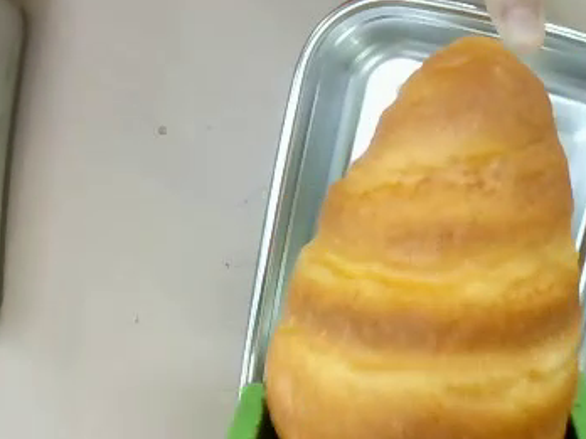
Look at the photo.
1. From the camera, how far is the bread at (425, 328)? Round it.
9 cm
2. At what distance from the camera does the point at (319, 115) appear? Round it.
20 cm
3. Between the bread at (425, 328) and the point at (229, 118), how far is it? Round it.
16 cm
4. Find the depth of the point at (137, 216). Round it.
26 cm
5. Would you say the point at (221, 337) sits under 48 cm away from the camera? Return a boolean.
True
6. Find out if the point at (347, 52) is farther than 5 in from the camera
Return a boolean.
True
